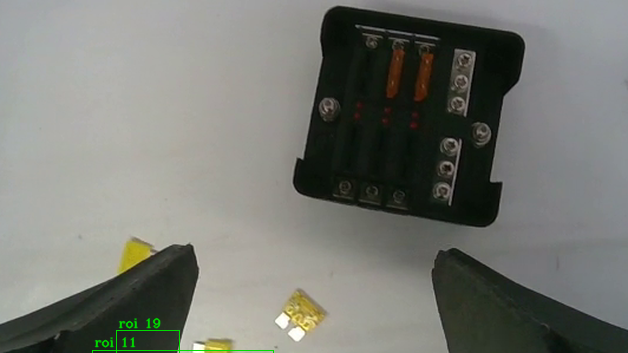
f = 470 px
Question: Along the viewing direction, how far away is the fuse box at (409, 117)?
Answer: 206 millimetres.

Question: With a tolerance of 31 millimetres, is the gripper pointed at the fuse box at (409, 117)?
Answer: No.

